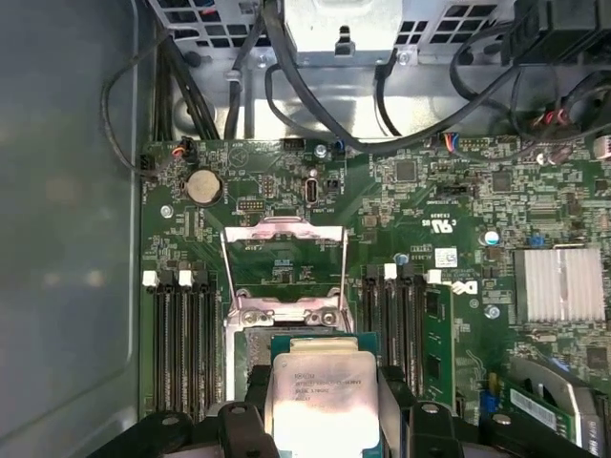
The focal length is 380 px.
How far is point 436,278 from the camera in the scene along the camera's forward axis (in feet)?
0.675

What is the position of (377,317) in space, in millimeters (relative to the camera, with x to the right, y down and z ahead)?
(44, 49, 222)

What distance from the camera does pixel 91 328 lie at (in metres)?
0.182

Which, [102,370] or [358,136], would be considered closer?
[102,370]

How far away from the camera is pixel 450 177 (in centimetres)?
23.0

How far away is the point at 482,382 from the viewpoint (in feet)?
0.725

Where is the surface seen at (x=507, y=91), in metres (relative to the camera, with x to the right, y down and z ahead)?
(0.126, -0.088, 0.232)

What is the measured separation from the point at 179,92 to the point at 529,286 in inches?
9.75

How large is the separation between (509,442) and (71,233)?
0.179 meters

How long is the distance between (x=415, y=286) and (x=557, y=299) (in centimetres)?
7.9

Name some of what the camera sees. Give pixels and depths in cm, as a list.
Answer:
- silver heatsink (558,284): 21.3 cm
- cpu cover (284,228): 22.8 cm

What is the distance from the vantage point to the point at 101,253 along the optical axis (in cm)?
19.2

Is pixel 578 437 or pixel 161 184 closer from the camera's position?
pixel 578 437

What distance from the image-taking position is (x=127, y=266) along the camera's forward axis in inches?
8.66

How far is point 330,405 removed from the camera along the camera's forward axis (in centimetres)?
15.2

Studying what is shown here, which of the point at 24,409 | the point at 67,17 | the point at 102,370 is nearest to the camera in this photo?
the point at 24,409

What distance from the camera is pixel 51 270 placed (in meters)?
0.153

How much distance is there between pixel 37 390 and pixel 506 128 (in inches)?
11.24
